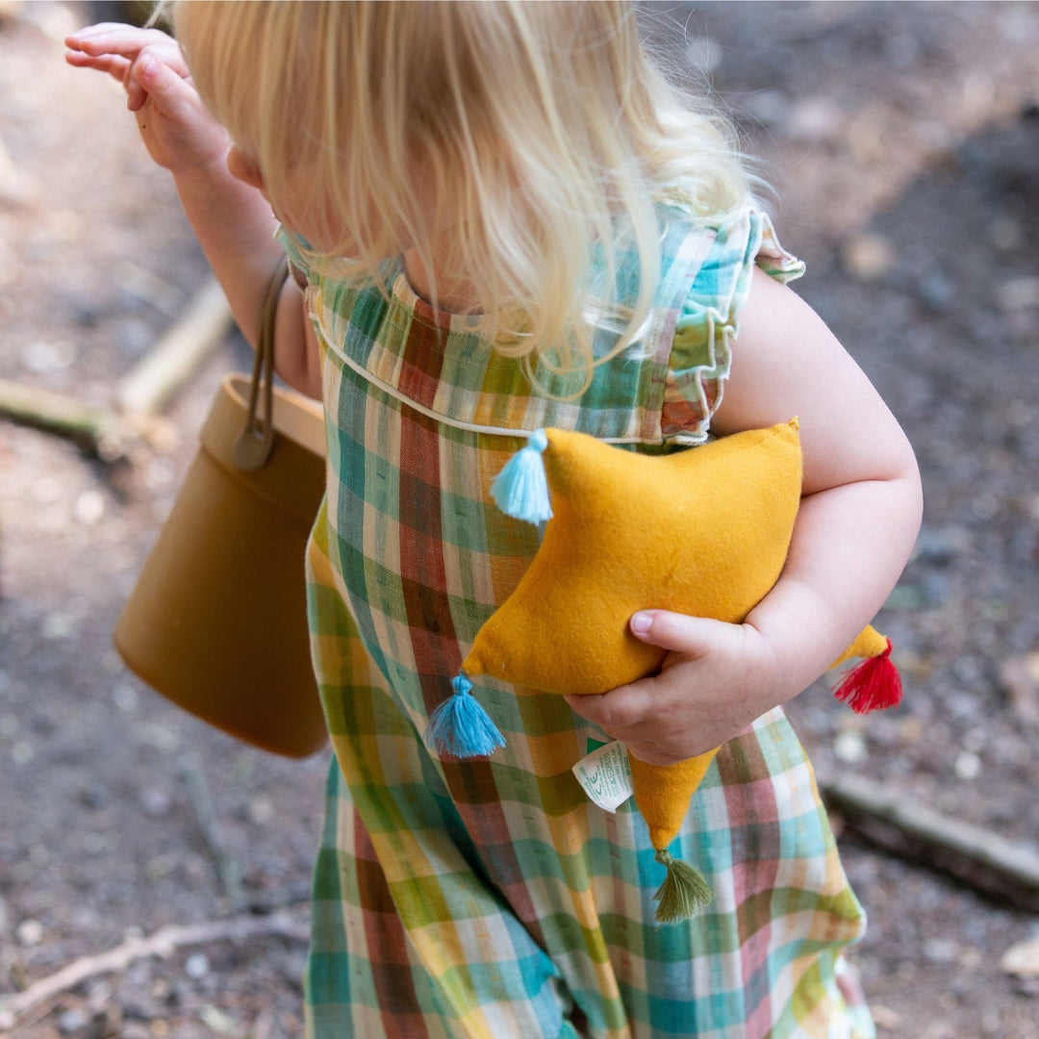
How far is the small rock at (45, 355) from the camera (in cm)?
229.5
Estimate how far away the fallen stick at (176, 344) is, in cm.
223.6
